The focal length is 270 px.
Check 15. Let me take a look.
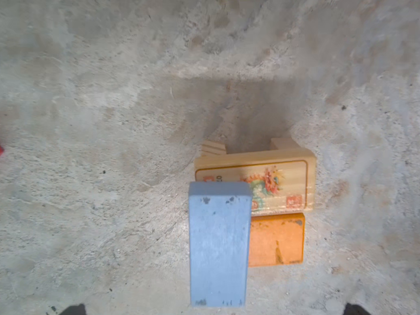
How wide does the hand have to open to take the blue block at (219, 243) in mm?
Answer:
28 mm
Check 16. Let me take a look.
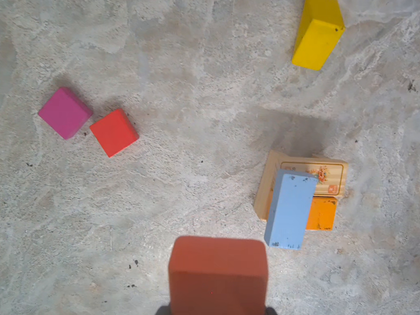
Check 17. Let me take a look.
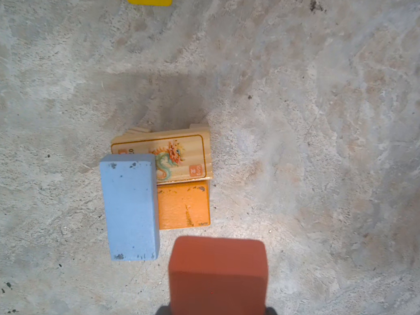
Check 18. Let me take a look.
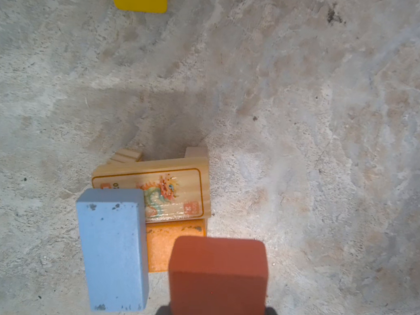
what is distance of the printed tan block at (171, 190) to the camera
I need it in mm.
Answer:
142 mm
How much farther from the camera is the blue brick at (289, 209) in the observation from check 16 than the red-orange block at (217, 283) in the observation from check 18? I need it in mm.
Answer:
140 mm
